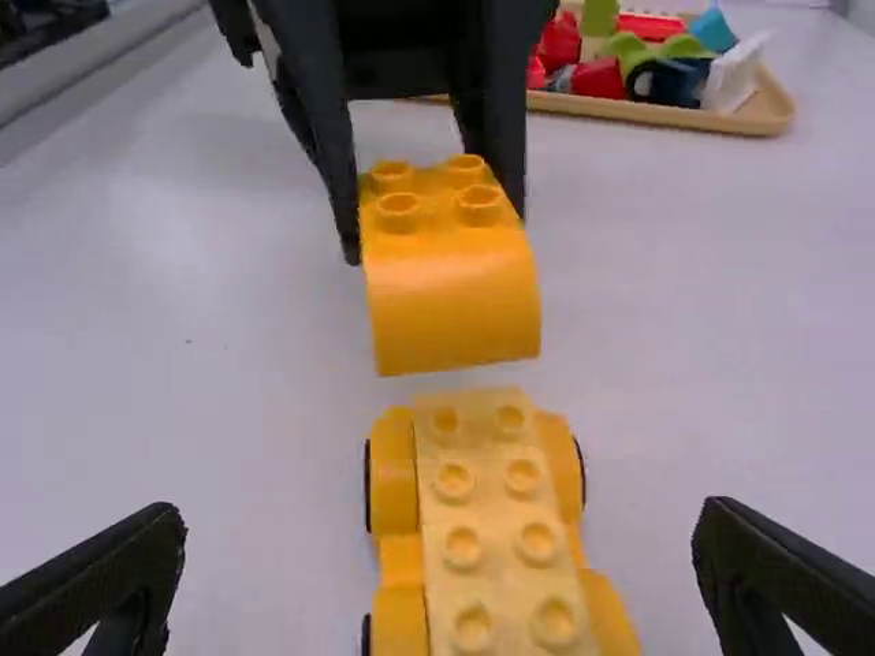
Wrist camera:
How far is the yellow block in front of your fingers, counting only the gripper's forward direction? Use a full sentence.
Ignoring sideways offset, the yellow block is ahead of the fingertips along the approach axis by 2.0 cm.

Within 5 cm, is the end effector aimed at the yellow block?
Yes.

